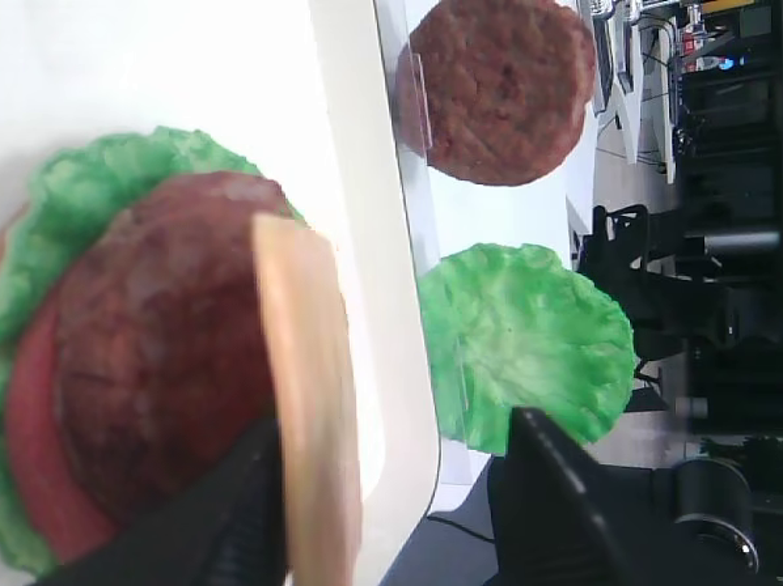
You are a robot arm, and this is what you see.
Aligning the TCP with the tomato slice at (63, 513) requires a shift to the left.
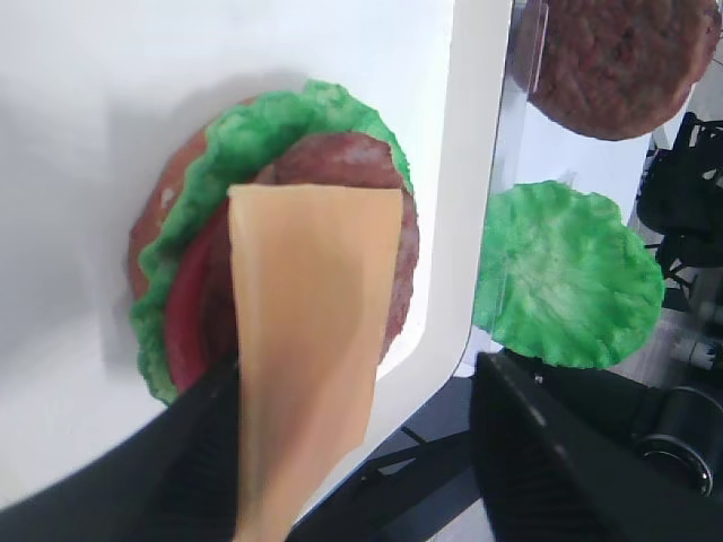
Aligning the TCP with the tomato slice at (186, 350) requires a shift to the left.
